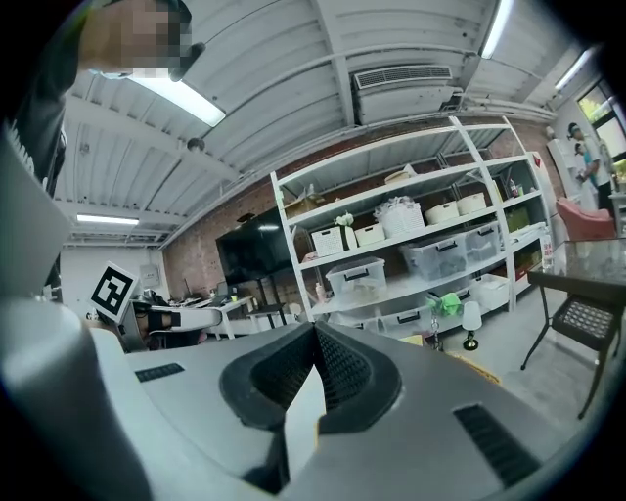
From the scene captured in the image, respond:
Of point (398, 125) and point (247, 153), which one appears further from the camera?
point (247, 153)

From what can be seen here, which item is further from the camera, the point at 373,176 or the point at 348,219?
the point at 373,176

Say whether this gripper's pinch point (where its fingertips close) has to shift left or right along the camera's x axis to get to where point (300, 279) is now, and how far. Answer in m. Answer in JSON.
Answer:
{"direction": "left", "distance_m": 0.107}

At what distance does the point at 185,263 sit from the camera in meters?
2.811

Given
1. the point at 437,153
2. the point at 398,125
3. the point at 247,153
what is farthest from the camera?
the point at 247,153

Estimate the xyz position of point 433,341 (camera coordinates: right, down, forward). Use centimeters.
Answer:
(95.4, 72.1, 86.4)

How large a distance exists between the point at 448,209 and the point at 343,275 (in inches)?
43.22

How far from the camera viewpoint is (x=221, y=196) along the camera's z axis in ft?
7.312

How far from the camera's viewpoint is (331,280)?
1046 mm

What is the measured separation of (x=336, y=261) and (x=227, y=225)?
1969mm

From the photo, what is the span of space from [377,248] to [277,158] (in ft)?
6.183

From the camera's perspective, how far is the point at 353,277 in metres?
0.979

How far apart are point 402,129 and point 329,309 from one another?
8.260 feet

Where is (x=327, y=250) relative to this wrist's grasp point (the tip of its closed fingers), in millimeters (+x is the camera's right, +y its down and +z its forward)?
(124, -54, 1150)

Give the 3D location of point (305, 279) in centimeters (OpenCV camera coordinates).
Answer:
(-10.4, 38.9, 193.1)

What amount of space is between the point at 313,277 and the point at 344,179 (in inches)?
51.14

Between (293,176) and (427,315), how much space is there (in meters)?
1.651

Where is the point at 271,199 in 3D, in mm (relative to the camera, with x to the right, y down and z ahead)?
(-632, -768, 2105)

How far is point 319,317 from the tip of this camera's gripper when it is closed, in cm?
159.7

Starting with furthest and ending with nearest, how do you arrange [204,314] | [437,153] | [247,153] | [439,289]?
[247,153] > [437,153] > [439,289] > [204,314]

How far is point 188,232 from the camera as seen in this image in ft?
9.120

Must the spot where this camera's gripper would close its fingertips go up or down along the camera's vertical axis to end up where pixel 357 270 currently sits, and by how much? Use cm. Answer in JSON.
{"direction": "down", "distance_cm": 8.7}

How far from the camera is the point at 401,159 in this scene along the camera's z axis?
56.16 inches

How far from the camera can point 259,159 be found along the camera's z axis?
85.29 inches

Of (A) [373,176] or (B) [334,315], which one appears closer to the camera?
(B) [334,315]

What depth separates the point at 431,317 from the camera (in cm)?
89.9

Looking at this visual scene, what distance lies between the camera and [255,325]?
6.586ft
